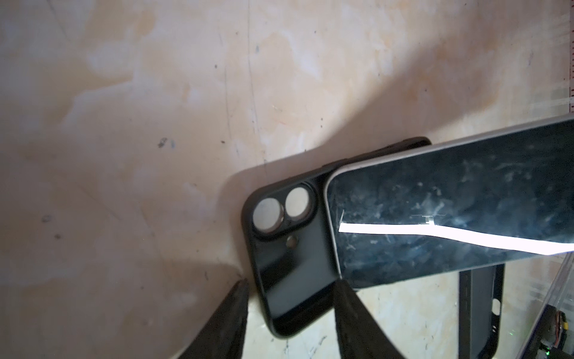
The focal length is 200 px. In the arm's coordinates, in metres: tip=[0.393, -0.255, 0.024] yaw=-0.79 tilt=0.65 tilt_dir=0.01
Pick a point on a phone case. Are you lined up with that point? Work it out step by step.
Phone case: pixel (279, 273)
Spot straight below the gripper: (278, 281)
Gap right in the picture ~ 0.000 m
Gap up in the picture ~ 0.004 m
Picture right, in the arm's axes = (cos(yaw), sin(yaw)) = (cos(-0.79), sin(-0.79)) = (0.704, -0.710)
Picture up, in the arm's axes = (-sin(yaw), cos(yaw)) = (0.710, 0.704)
Move = gap right * picture right + gap up * picture up = 0.000 * (0.704, -0.710) + 0.004 * (0.710, 0.704) = (0.003, 0.003) m
Goal = tip + move = (0.393, -0.255) + (0.003, 0.003) = (0.396, -0.252) m
Length of the move = sqrt(0.003**2 + 0.003**2) = 0.004 m
Lined up (within 0.02 m)? 0.004 < 0.02, so yes
